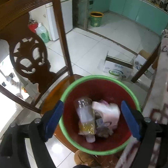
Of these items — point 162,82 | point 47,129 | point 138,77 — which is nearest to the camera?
point 47,129

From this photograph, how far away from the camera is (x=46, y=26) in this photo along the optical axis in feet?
3.780

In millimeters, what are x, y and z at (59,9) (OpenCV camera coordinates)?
(-108, -288, 278)

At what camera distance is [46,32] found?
48.08 inches

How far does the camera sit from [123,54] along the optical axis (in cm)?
126.6

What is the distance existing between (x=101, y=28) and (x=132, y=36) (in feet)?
2.088

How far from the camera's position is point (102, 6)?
5.550 ft

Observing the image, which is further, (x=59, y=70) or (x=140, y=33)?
(x=140, y=33)

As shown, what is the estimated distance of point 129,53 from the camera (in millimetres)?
1276

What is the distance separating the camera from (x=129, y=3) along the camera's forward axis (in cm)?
150.0

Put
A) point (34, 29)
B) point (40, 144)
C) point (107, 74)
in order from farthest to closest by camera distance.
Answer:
point (34, 29) → point (107, 74) → point (40, 144)

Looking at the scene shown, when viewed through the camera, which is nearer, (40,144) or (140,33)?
(40,144)

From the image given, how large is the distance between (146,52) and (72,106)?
1.263m

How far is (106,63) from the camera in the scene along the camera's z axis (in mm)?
978

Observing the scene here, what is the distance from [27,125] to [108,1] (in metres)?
2.810

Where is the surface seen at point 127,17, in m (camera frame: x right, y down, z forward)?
(1.152, -1.803, 1.900)

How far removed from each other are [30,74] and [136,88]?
1085 millimetres

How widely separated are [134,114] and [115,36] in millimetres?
1733

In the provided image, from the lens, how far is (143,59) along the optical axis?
3.243 feet

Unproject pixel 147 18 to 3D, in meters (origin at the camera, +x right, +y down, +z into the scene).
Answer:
(1.578, -1.630, 1.516)

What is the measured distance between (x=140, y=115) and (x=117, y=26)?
2.120m

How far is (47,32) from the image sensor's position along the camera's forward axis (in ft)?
4.083

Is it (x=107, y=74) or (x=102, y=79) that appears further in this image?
(x=107, y=74)
